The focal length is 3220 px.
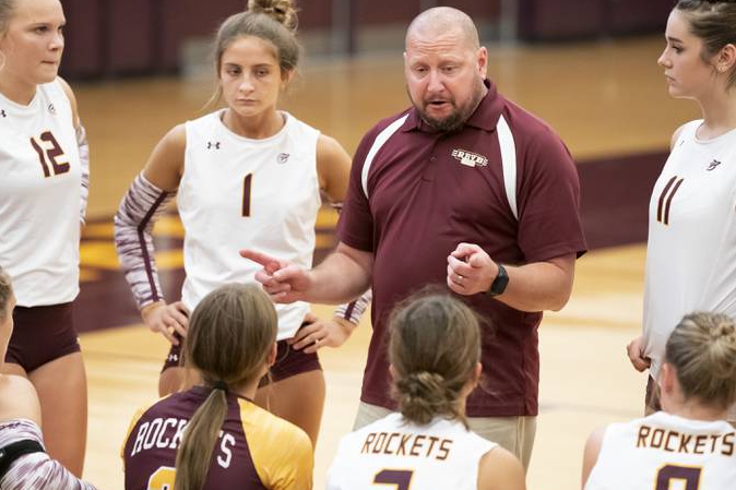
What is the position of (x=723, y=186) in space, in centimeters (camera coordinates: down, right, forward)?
(-14, 84, 757)

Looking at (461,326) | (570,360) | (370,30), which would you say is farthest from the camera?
(370,30)

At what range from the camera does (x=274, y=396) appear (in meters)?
9.14

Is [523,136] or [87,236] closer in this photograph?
[523,136]

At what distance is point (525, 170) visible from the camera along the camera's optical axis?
305 inches

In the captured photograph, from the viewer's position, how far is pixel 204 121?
31.0 feet

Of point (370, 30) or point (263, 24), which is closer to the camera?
point (263, 24)

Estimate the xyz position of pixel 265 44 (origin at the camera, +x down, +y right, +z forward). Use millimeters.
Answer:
(-576, -292, 9219)

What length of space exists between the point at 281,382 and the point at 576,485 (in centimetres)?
229

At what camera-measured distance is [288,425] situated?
6866 millimetres

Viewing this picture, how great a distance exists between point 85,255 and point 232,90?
9432mm

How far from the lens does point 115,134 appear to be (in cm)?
2682

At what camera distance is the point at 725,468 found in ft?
20.5

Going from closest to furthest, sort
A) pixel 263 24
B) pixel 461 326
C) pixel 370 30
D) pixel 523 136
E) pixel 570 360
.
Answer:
1. pixel 461 326
2. pixel 523 136
3. pixel 263 24
4. pixel 570 360
5. pixel 370 30

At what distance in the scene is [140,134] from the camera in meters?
26.7

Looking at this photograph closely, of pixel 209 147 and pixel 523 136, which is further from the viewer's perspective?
pixel 209 147

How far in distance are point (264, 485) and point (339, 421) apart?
5907 mm

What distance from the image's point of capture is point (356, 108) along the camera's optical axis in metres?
30.1

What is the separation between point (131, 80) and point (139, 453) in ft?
89.8

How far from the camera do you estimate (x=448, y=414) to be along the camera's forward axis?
6.41 metres

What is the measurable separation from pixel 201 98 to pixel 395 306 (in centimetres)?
2355

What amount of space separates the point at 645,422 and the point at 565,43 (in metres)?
36.8

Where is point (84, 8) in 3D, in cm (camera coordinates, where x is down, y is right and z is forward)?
(-236, -282, 3201)
